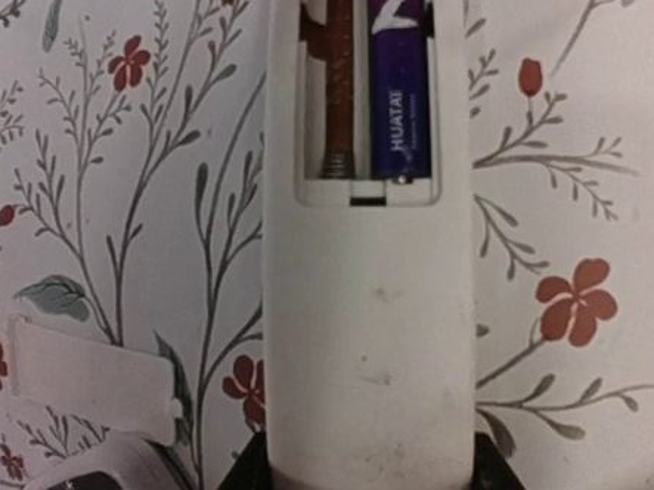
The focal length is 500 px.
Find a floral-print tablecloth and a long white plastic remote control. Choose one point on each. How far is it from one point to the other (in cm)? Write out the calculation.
Floral-print tablecloth: pixel (611, 31), depth ≈ 9.8 cm
Long white plastic remote control: pixel (368, 341), depth ≈ 8.0 cm
Difference across the image ≈ 8.0 cm
Depth difference = 9.8 - 8.0 = 1.8 cm
Total distance = √(difference across the image² + depth difference²) = √(8.0² + 1.8²) = 8.2 cm
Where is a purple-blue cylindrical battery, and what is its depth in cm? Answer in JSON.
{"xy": [400, 61], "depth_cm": 8.8}
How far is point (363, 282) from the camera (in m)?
0.082
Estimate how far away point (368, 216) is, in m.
0.084
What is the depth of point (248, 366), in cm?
10.9
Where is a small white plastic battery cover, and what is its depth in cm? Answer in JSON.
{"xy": [87, 378], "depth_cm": 11.7}
